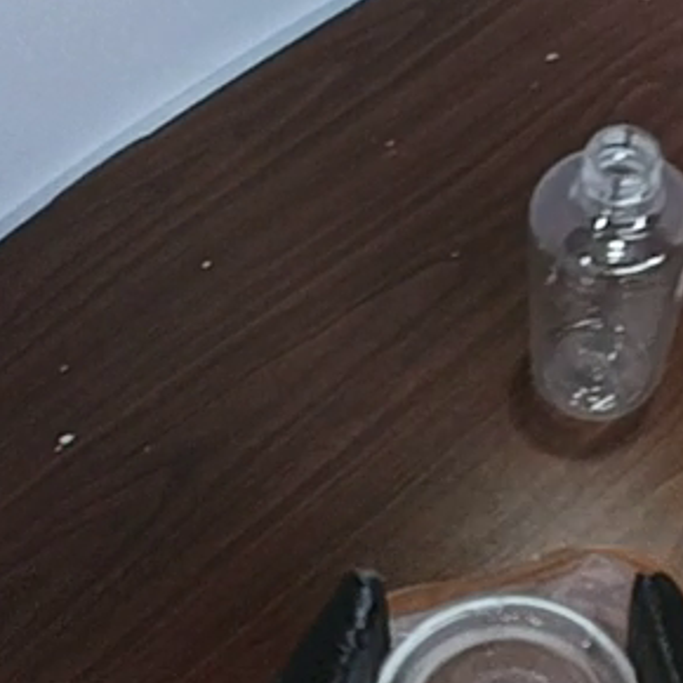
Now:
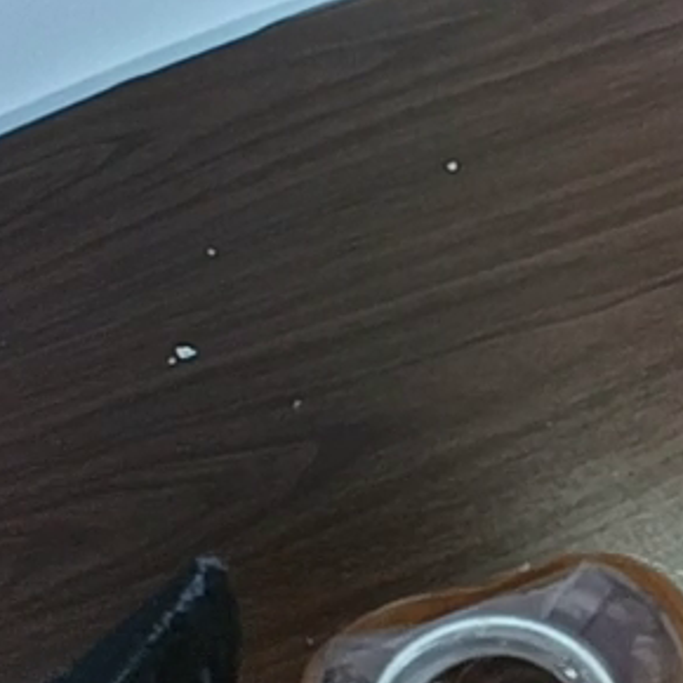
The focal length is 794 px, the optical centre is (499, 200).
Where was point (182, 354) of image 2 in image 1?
[64, 441]
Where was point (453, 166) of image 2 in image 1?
[206, 264]
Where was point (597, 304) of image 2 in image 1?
[320, 328]
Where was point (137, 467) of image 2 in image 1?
[58, 523]
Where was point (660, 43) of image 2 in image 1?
[333, 133]
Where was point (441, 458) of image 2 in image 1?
[246, 453]
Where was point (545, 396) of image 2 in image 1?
[301, 396]
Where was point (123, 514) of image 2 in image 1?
[59, 556]
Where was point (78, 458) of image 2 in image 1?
[18, 531]
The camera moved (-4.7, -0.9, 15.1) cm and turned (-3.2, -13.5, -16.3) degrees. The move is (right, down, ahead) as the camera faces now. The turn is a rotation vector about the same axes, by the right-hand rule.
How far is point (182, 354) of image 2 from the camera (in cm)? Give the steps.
In image 1: (64, 441)
Lens distortion: too large to triangulate
Estimated depth ≈ 29.8 cm
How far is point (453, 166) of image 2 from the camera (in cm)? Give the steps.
In image 1: (206, 264)
Lens distortion: too large to triangulate
Estimated depth ≈ 34.6 cm
